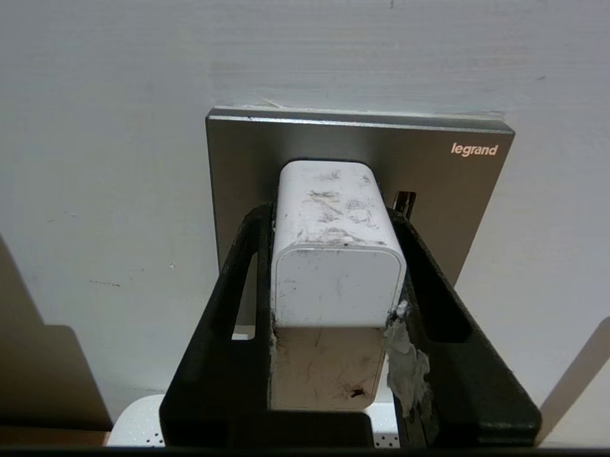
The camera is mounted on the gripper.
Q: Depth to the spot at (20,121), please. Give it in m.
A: Maybe 0.123 m.
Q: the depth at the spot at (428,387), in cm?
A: Roughly 7.4 cm.
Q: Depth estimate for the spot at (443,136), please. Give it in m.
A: Roughly 0.116 m from the viewpoint.
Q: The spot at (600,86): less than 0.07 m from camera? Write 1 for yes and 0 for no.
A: 0
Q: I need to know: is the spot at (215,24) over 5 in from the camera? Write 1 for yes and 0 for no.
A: 0
